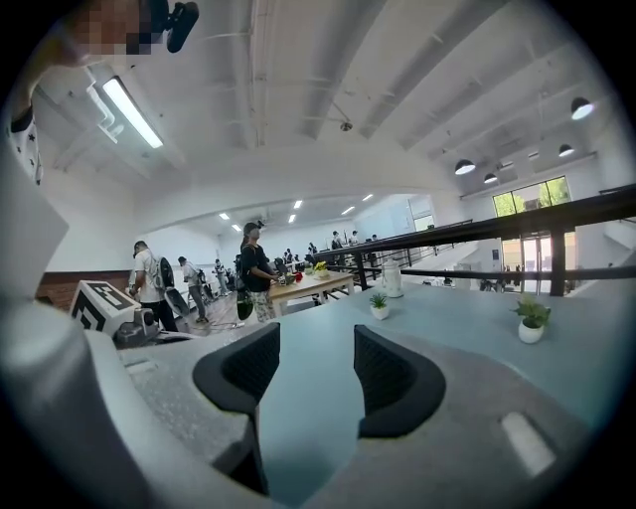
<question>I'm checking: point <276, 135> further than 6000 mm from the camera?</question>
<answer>No.</answer>
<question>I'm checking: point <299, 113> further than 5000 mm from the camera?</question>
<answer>No.</answer>
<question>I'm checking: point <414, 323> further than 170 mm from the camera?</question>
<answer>Yes.</answer>
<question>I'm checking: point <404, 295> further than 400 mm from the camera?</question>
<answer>Yes.</answer>
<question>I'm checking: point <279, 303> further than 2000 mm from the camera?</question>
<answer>No.</answer>
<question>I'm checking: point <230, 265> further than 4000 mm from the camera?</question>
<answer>Yes.</answer>
